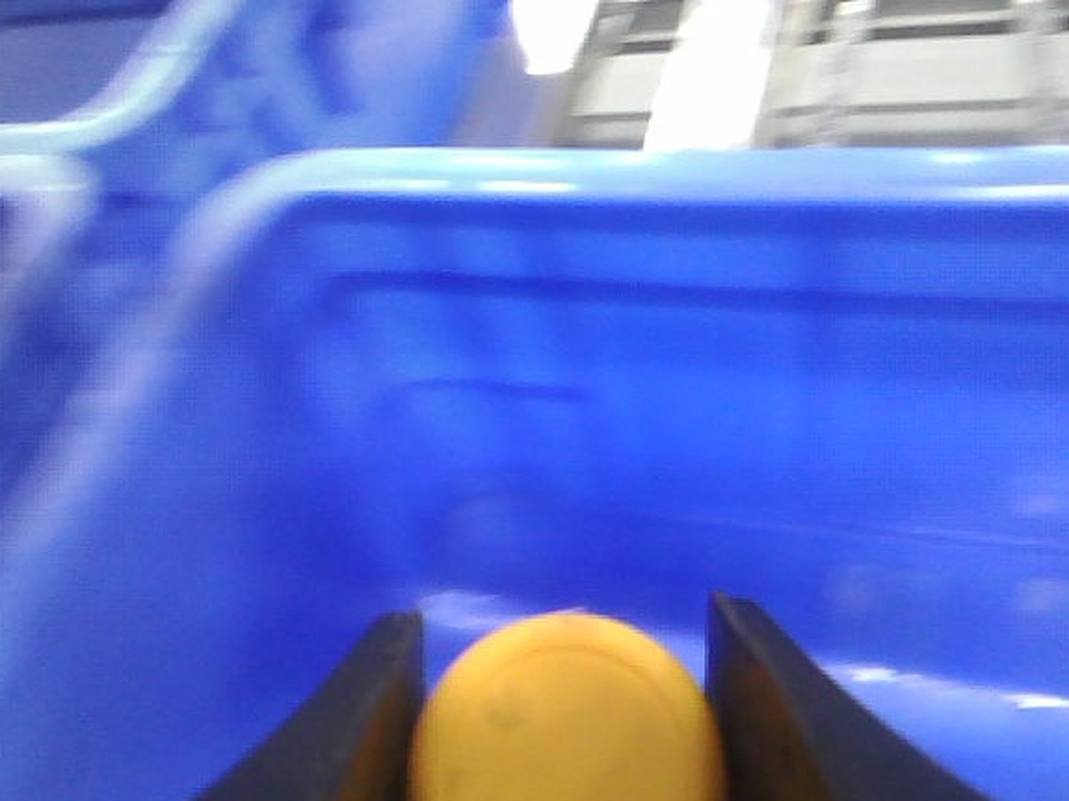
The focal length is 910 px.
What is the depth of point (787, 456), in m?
0.252
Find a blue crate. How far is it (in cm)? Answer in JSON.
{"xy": [476, 389], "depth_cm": 26.0}
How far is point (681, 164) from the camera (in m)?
0.180
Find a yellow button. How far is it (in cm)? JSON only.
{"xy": [567, 757], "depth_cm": 9.9}
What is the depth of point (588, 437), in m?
0.270
